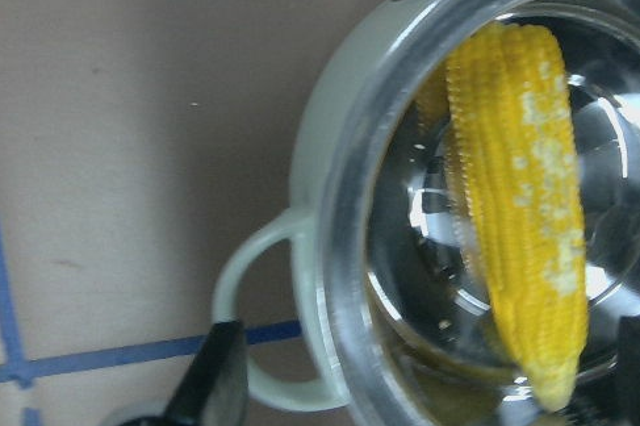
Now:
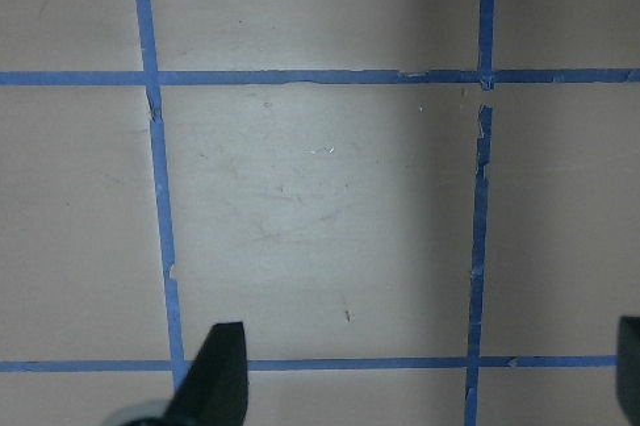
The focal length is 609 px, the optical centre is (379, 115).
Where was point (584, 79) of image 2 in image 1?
[151, 352]
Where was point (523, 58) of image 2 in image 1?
[60, 336]
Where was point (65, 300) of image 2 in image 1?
out of view
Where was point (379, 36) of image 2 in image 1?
out of view
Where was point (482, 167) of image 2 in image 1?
out of view
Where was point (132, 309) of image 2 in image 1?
out of view
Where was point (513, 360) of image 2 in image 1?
out of view
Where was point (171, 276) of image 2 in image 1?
out of view
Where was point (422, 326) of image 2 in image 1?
out of view
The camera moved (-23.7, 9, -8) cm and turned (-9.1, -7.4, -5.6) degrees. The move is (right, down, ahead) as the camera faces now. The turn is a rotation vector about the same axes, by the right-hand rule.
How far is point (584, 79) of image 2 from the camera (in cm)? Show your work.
Match in image 1: (151, 352)
Lens distortion: small
Without the rotation = (151, 352) rotated by (9.1, 7.4, 5.6) degrees = (229, 222)
Parallax in x = 229 − 584 = -355 px
Pixels from centre = 229 − 379 = -150 px
Depth = (focal length × move right − pixels from centre × move ahead) ÷ parallax = (609 × (-23.7) − (-150) × (-8)) ÷ (-355) = (-14433.3 − 1200) ÷ (-355) = -15633.3 ÷ (-355) = 44.0 cm
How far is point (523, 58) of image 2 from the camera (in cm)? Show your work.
Match in image 1: (60, 336)
Lens distortion: small
Without the rotation = (60, 336) rotated by (9.1, 7.4, 5.6) degrees = (151, 198)
Parallax in x = 151 − 523 = -372 px
Pixels from centre = 151 − 379 = -228 px
Depth = (focal length × move right − pixels from centre × move ahead) ÷ parallax = (609 × (-23.7) − (-228) × (-8)) ÷ (-372) = (-14433.3 − 1824) ÷ (-372) = -16257.3 ÷ (-372) = 43.7 cm
